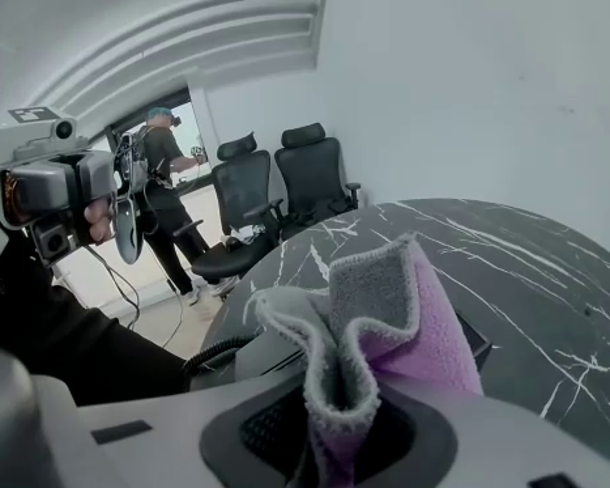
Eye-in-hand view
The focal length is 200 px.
I want to know how far point (226, 157) is from point (160, 279). (Unit: feet)
=> 5.1 feet.
I want to know how far point (341, 94) is from point (195, 131). (Unit: feet)
=> 4.2 feet.
I want to know how far point (213, 348) is from point (302, 251). (Unit: feet)
=> 0.8 feet.
